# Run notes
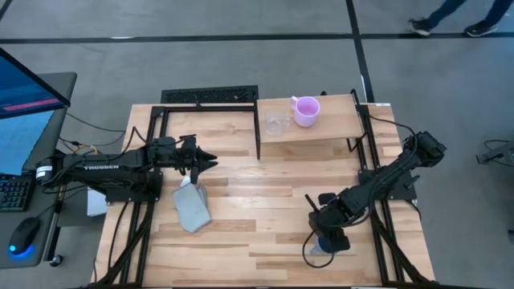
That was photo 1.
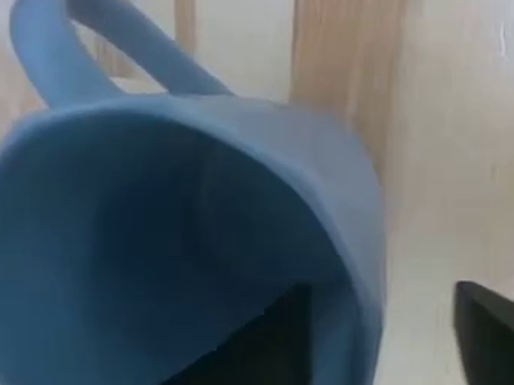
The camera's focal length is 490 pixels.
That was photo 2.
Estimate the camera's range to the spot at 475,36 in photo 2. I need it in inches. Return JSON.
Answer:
{"answer_in": 5.8}
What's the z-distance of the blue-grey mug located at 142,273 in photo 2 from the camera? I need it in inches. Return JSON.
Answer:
{"answer_in": 5.5}
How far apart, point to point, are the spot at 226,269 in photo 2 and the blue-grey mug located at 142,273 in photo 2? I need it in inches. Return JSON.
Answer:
{"answer_in": 1.5}
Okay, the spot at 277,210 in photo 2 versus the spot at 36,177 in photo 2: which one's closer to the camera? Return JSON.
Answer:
{"answer": "spot at 36,177 in photo 2"}
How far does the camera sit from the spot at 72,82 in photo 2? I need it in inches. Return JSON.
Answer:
{"answer_in": 3.7}
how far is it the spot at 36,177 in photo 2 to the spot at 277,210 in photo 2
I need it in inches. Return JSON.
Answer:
{"answer_in": 3.2}
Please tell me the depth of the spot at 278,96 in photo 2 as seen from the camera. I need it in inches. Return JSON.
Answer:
{"answer_in": 6.8}
